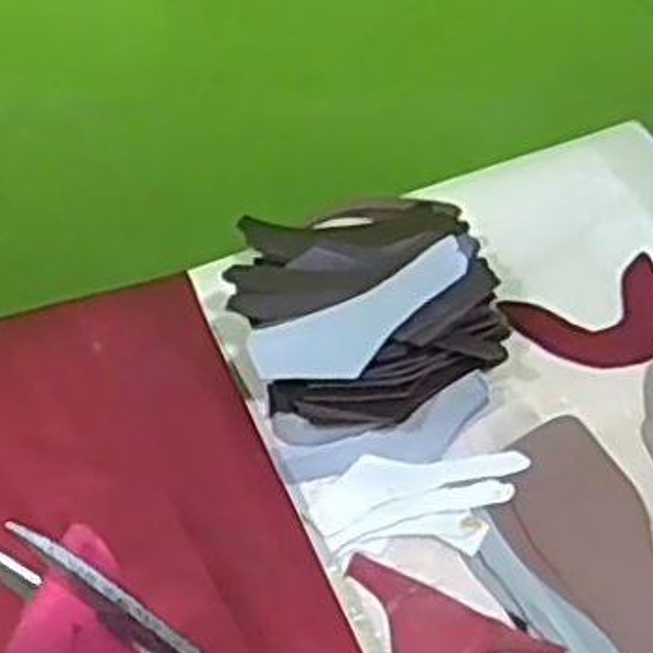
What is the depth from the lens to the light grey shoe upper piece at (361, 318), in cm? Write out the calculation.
Edges: (250, 364), (469, 261)
Physical span across the view ~ 15.6 cm
Span in pixels = sqrt((469 - 250)**2 + (364 - 261)**2) = 242 px
Focal length ~ 1110 px
Distance = focal length * physical span / span in pixels = 1110 * 15.6 / 242 = 71.6 cm
